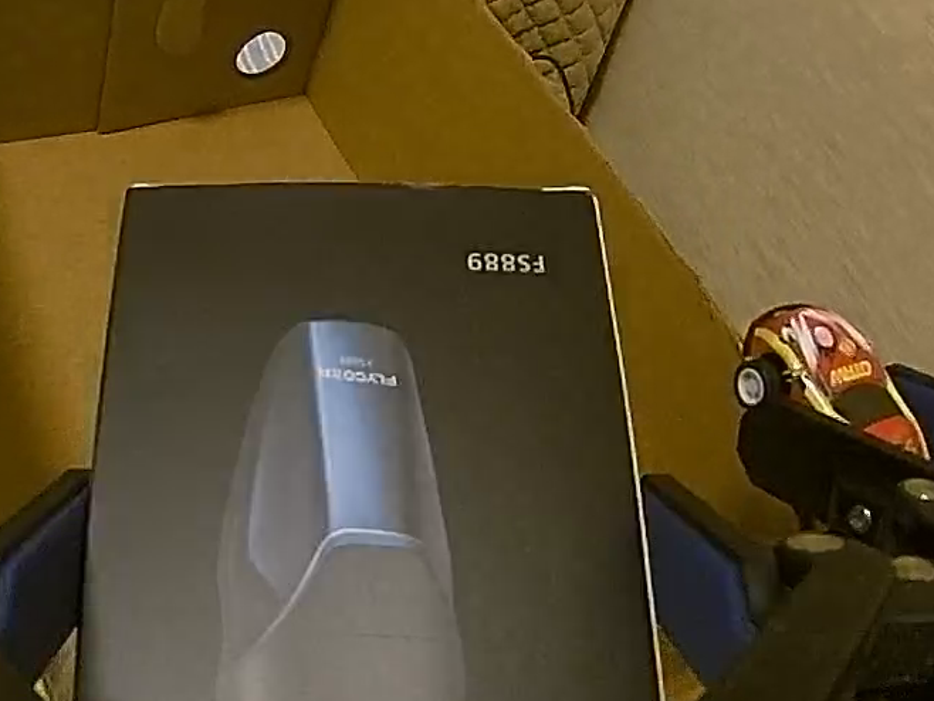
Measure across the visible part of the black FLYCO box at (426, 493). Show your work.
Physical size ≈ 7.5 cm
Endpoints: (94, 479), (637, 502)
Size in pixels = sqrt((637 - 94)^2 + (502 - 479)^2) = 543 px
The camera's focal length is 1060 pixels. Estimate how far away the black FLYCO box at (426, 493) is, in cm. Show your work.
Depth = focal length * physical size / size in pixels = 1060 * 7.5 / 543 = 14.6 cm
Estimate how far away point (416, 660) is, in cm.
12.5
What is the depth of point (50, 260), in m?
0.41
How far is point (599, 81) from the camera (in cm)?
105.4
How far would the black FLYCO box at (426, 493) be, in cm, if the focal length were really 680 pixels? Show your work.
Depth = focal length * physical size / size in pixels = 680 * 7.5 / 543 = 9.4 cm
